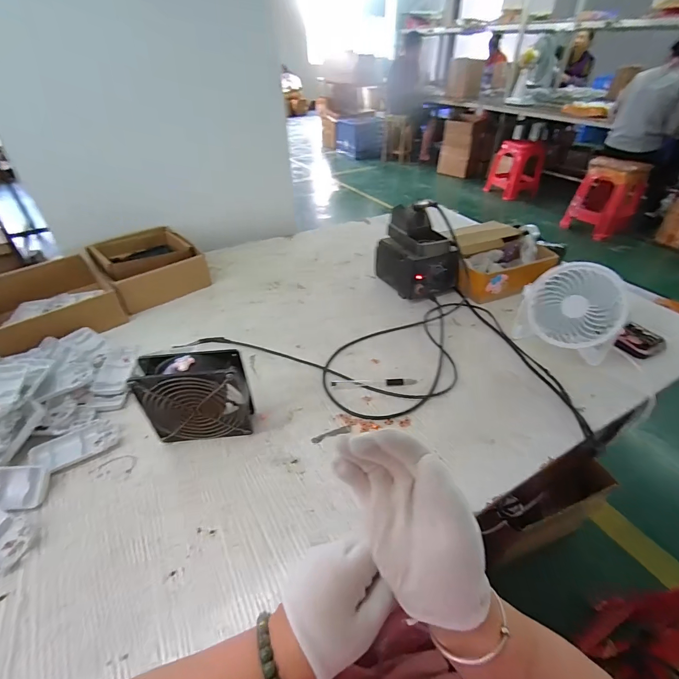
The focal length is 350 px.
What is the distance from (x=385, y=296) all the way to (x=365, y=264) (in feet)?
0.438

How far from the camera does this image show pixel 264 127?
1.155 m

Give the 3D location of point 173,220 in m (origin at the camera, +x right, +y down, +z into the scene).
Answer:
(-0.522, -0.373, 1.138)

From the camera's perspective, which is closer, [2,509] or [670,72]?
[2,509]

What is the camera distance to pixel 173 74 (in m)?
0.998

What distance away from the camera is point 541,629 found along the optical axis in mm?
285

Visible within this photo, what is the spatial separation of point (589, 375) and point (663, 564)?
925mm

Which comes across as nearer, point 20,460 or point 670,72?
point 20,460

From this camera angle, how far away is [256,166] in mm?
1211

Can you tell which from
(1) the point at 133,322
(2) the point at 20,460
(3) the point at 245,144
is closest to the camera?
(2) the point at 20,460

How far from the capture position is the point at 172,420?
432 mm

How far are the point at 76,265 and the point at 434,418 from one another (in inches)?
30.00

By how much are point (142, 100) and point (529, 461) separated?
4.033 ft

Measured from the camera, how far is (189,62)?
1.005 meters

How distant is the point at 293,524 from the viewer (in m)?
0.381

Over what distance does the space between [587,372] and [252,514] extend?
20.77 inches

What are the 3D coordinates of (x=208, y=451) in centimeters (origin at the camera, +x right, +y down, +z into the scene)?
(-16.9, 14.5, 45.3)

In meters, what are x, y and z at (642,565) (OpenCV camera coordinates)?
(0.883, 0.660, 0.984)

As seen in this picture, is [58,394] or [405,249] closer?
[58,394]

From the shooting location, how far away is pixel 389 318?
0.661 metres

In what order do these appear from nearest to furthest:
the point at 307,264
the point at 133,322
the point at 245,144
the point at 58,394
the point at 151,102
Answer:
the point at 58,394 < the point at 133,322 < the point at 307,264 < the point at 151,102 < the point at 245,144

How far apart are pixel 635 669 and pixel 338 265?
848mm

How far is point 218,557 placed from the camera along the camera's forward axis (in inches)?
14.08
